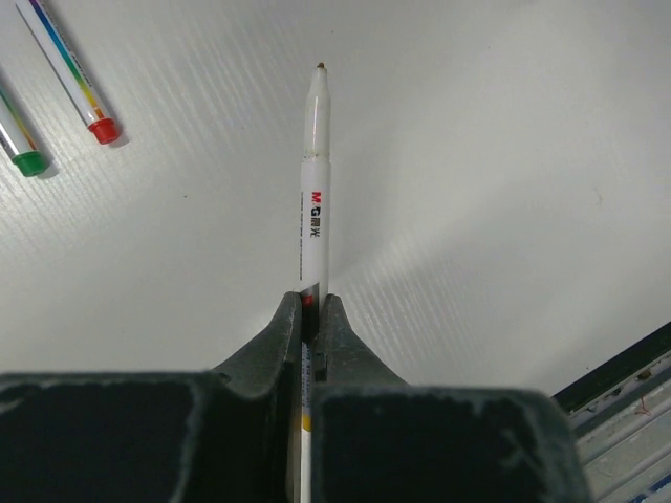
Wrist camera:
From the viewpoint of this photo, the thin white pen at 316,157 is 13.1 cm away.
The green-ended pen at 19,141 is at a depth of 16.5 cm.
The Euclidean distance from the green-ended pen at 19,141 to the thin white pen at 316,157 measures 12.8 cm.
The red-ended pen at 76,75 has a depth from the camera of 16.8 cm.
Relative to the camera, the surface at 82,42 sits at a depth of 17.2 cm.
